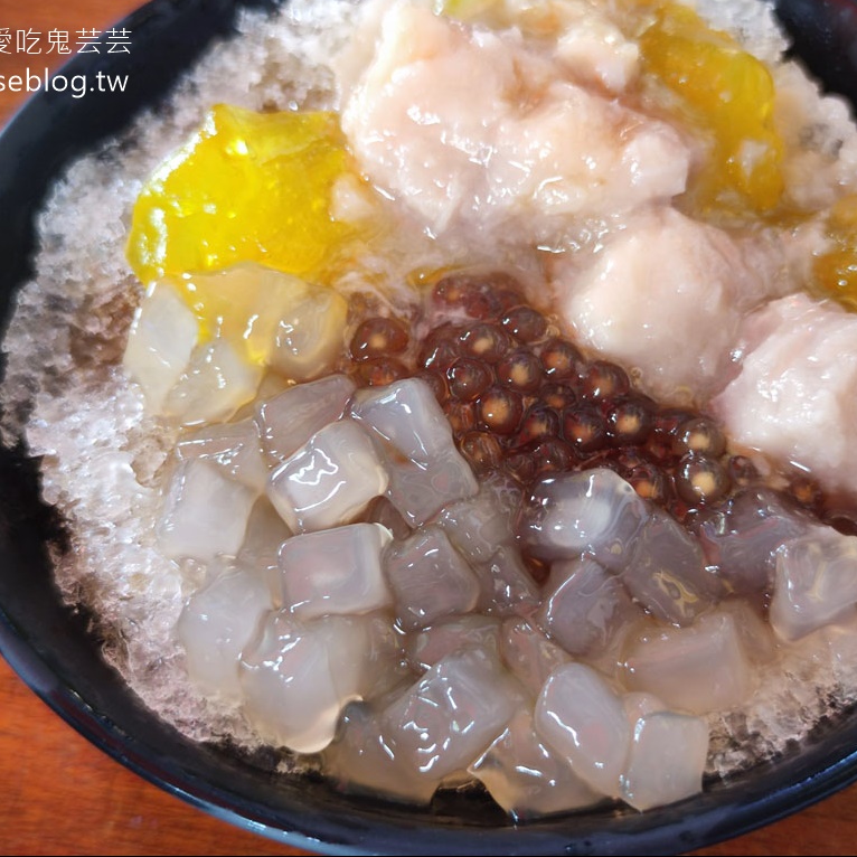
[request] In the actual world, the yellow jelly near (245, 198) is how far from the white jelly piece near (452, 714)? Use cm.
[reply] 9.2 cm.
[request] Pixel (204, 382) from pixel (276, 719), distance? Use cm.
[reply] 5.3 cm.
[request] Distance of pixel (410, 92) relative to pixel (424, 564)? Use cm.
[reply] 8.3 cm.
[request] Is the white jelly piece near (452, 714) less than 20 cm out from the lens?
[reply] Yes.
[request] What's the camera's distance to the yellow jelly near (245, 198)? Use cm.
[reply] 19.7 cm.
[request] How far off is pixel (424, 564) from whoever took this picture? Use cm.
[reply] 16.8 cm.
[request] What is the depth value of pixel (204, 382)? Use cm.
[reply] 18.2 cm.
